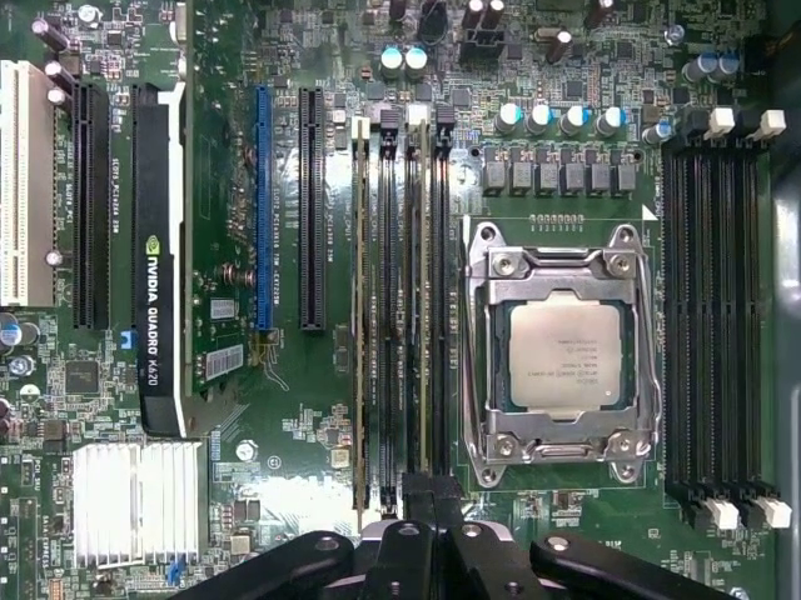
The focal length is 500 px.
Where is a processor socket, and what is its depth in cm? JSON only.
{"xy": [563, 355], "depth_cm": 18.8}
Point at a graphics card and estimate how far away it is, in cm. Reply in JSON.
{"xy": [159, 251], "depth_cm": 11.9}
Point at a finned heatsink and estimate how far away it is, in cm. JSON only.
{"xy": [132, 494], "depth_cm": 17.6}
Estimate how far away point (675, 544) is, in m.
0.197
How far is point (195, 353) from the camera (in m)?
0.122
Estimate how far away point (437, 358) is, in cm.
19.1
